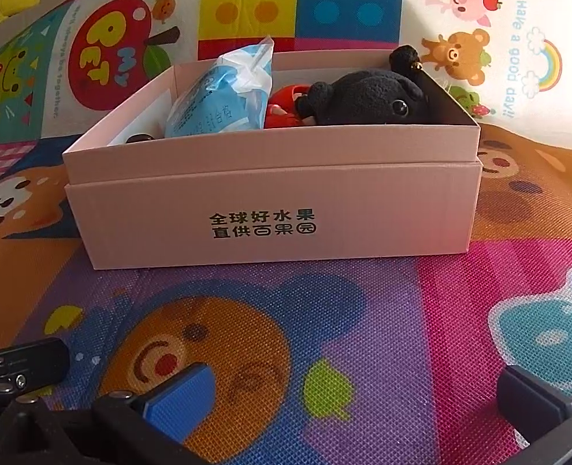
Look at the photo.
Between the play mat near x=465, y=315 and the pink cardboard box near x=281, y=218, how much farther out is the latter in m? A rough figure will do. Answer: 0.03 meters
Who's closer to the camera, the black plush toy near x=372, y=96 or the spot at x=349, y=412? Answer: the spot at x=349, y=412
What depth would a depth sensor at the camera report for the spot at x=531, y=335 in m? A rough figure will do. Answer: 0.16 meters
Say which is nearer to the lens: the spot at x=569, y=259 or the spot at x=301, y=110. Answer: the spot at x=569, y=259
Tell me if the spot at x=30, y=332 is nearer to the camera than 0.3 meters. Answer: yes
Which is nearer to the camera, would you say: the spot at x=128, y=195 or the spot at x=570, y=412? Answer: the spot at x=570, y=412
